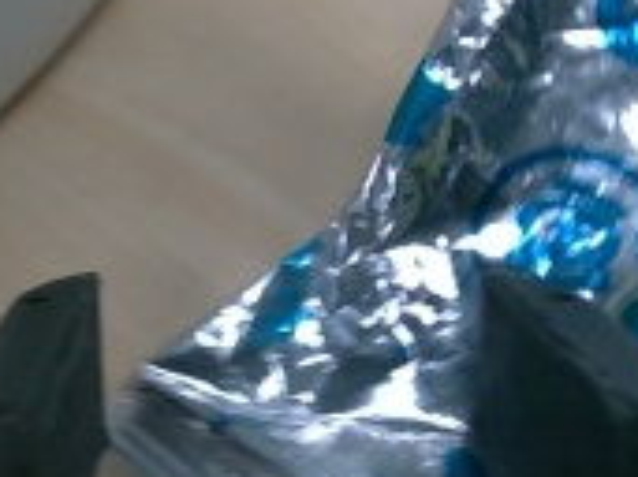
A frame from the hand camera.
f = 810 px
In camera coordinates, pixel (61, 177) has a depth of 14.0 centimeters.
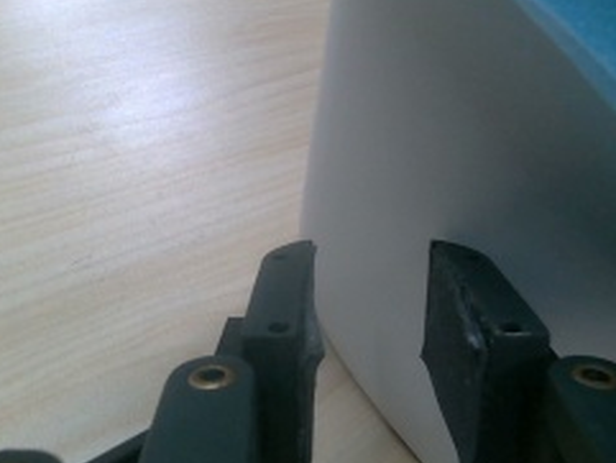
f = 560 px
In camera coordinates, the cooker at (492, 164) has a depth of 9.0 centimeters.
